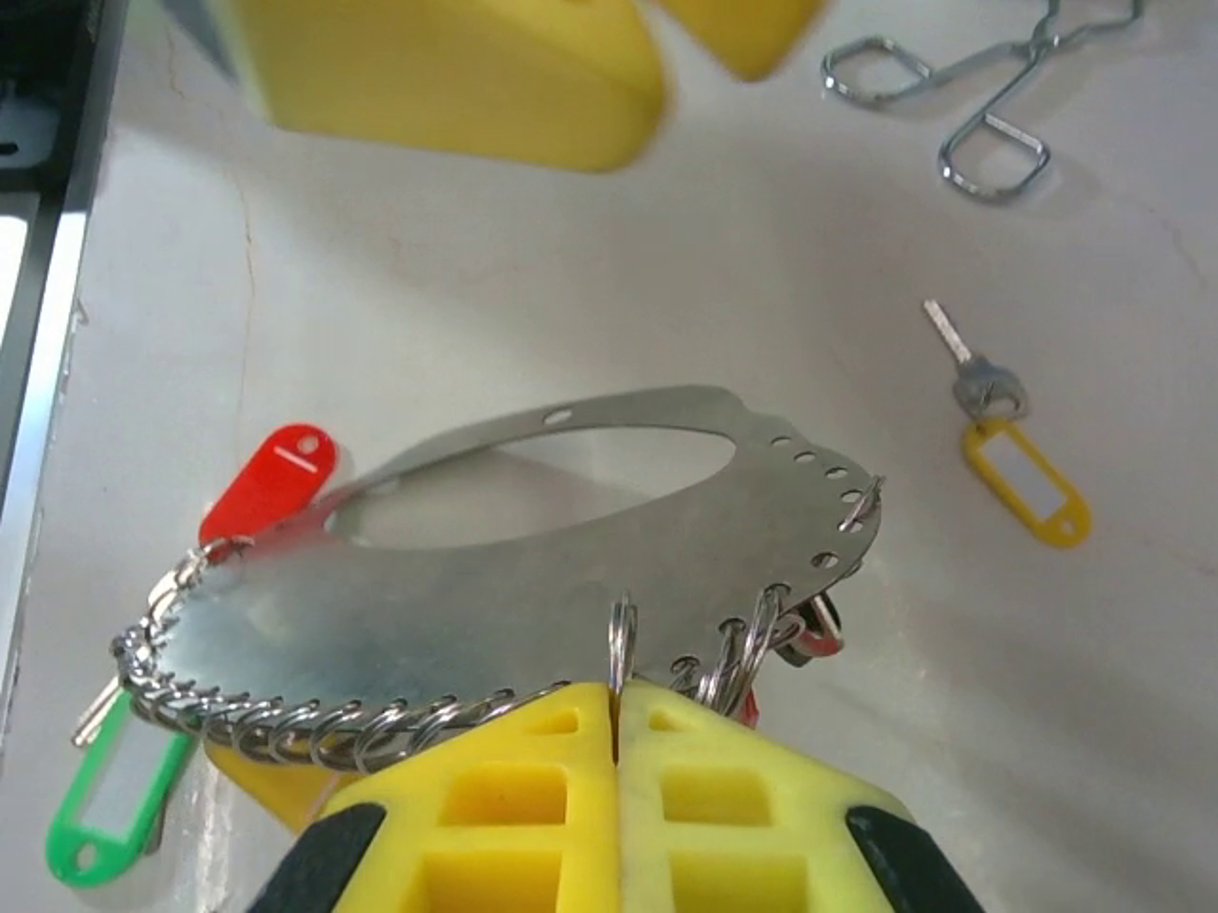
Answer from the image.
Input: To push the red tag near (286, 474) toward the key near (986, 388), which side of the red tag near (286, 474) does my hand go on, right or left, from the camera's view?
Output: left
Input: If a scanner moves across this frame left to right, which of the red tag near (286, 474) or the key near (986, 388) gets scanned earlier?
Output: the red tag
